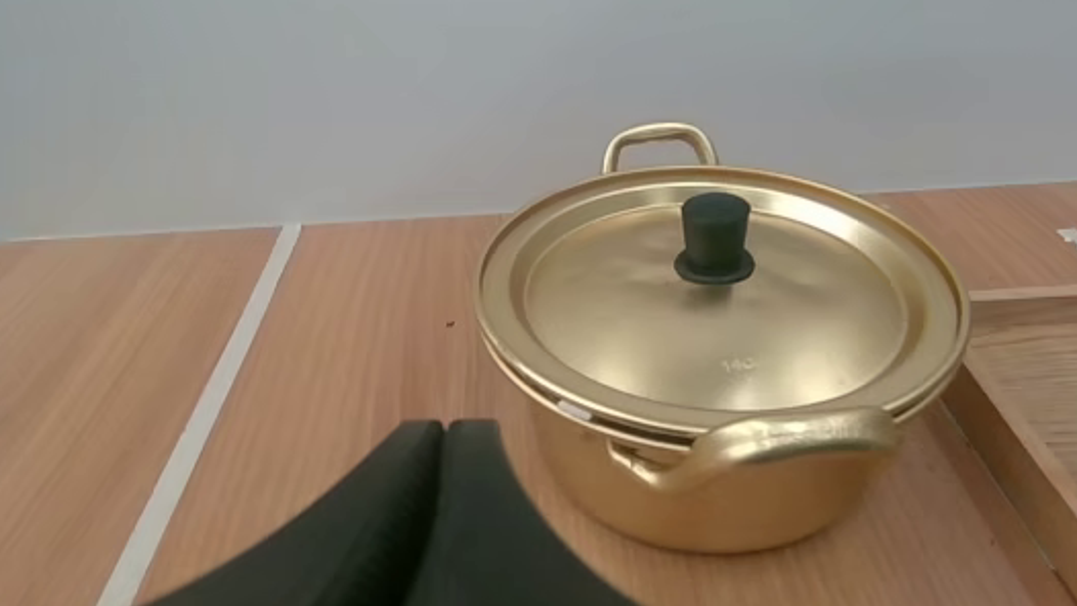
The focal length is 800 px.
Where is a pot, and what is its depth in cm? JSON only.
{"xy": [756, 504], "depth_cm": 24.6}
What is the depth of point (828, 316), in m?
0.27
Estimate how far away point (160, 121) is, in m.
0.46
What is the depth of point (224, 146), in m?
0.47
